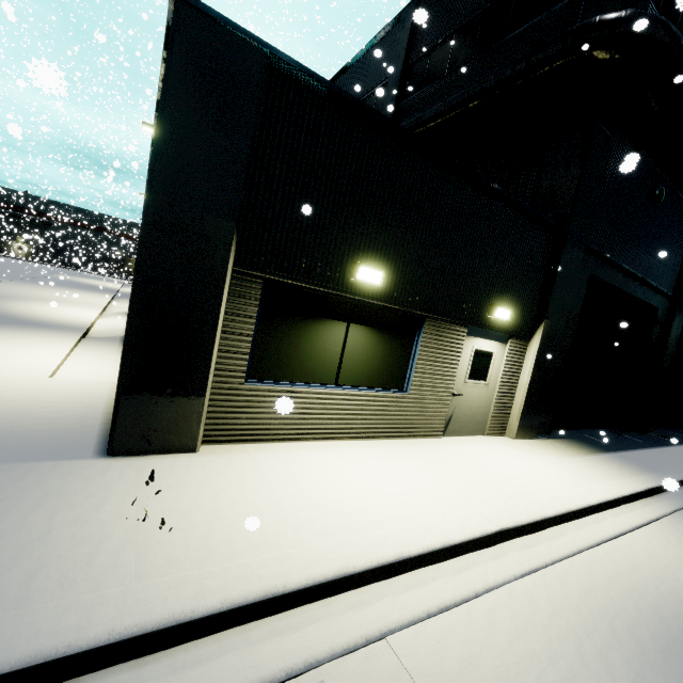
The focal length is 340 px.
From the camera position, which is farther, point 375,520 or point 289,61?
point 289,61

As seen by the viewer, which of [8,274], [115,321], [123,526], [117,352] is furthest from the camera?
[8,274]

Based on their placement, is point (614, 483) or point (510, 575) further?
point (614, 483)

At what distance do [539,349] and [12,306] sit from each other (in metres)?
16.5

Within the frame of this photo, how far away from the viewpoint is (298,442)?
17.4 feet

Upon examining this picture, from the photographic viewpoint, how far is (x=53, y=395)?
520 centimetres

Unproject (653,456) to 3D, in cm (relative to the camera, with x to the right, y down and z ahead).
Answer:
(856, 314, 936)

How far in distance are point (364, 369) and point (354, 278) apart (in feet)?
5.32

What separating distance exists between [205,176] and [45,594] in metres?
3.85

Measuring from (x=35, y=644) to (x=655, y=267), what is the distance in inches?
606

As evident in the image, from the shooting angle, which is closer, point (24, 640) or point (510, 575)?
point (24, 640)

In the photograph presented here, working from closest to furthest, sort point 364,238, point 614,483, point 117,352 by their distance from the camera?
1. point 364,238
2. point 614,483
3. point 117,352

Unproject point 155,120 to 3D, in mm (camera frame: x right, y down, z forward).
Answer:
(-3408, -4053, 6250)

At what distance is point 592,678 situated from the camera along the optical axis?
2.66 meters

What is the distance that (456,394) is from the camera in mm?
7031

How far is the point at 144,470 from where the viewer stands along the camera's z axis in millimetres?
3721

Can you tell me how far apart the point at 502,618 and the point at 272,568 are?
213 centimetres

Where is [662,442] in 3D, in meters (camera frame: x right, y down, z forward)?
(10.94, 3.44, 11.65)

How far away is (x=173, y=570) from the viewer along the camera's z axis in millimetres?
2523

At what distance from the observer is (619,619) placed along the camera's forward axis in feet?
11.0

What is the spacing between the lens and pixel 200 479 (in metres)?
3.77

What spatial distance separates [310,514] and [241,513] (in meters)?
0.69

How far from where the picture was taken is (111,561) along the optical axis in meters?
2.48
